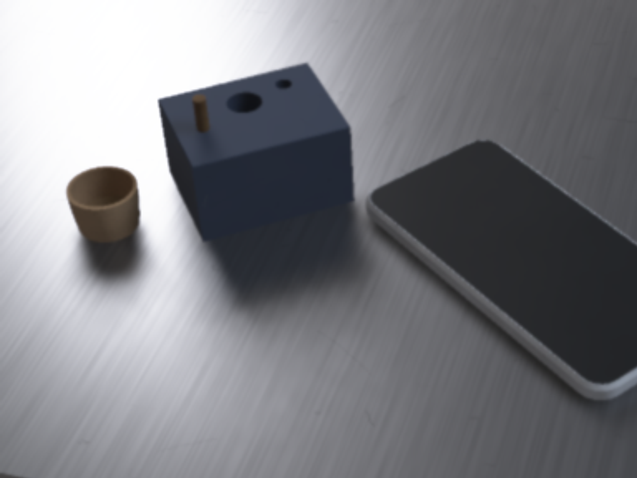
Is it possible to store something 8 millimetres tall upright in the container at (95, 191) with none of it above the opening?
yep
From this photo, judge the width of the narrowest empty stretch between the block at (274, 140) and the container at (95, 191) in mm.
19 millimetres
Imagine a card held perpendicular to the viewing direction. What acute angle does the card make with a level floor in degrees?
50 degrees
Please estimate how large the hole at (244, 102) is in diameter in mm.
16 millimetres
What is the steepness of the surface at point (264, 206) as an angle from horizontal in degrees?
90 degrees
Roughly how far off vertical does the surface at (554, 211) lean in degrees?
90 degrees
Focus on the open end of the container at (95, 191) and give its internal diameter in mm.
27 millimetres
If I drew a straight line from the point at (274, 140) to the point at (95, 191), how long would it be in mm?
89 millimetres
